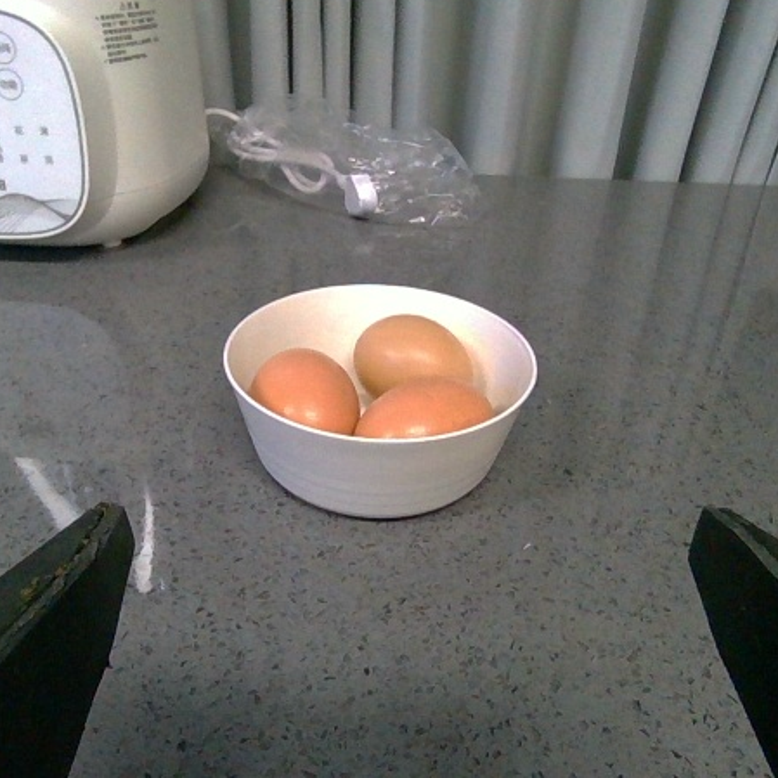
What's the forward offset of the bowl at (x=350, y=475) from the fingertips along the tool axis?
A. 2.9 in B. 4.2 in

B.

How far does the TCP still need to travel forward to reach the level of the egg at (x=300, y=383)?
A. 5.7 in B. 3.3 in

A.

Relative to my fingertips, how far to the side is the cream electric cooker?
A. right: 7.5 in B. left: 7.5 in

B.

